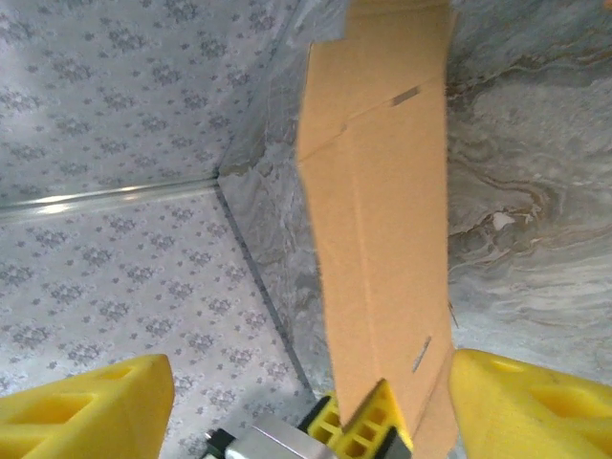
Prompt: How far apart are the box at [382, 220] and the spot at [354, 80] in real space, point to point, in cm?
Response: 7.7 centimetres.

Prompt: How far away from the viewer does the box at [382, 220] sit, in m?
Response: 0.206 metres.

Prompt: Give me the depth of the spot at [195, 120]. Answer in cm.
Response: 72.2 centimetres.

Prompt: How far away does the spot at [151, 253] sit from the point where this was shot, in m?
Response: 0.786 metres.

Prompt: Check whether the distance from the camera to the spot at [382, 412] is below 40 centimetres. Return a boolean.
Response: True

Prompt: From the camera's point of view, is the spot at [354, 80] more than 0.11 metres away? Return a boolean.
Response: True

